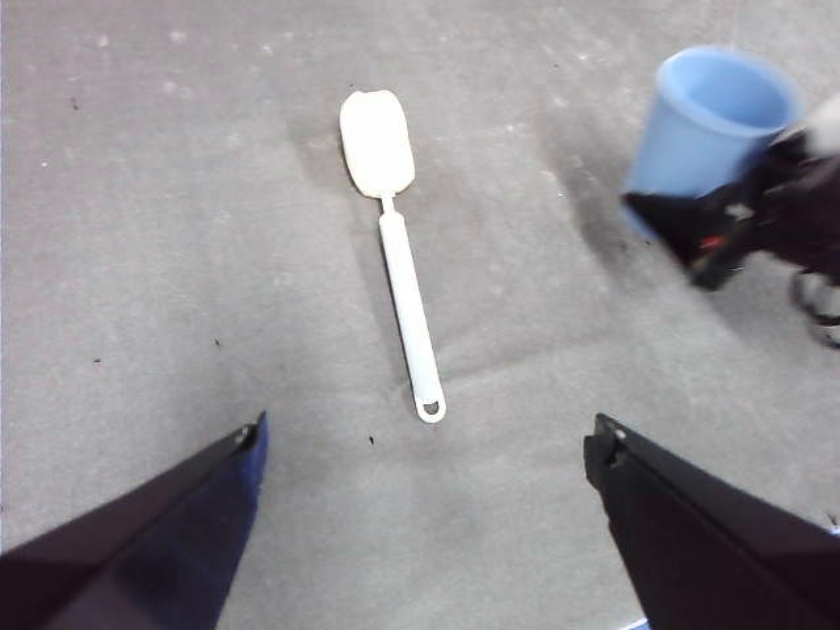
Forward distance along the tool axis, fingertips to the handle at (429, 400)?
23.2 centimetres forward.
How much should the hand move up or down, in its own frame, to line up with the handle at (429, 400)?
11.8 centimetres down.
